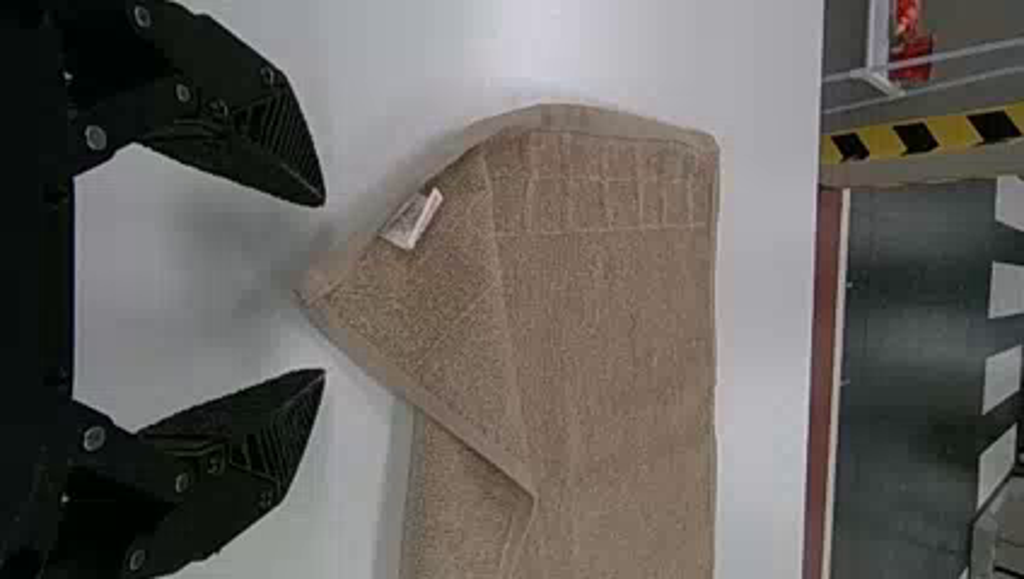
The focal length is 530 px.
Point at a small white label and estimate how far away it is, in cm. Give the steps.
Position in the image: (414, 220)
Opposite edges: (393, 245), (431, 189)
Size in the image = √((431 − 393)² + (245 − 189)²) = 68 px
Real size ≈ 3.2 cm
Depth = focal length × real size / size in the image = 530 × 3.2 / 68 = 24.9 cm
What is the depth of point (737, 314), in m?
0.424
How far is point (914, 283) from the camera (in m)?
3.435
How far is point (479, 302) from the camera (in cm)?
25.5
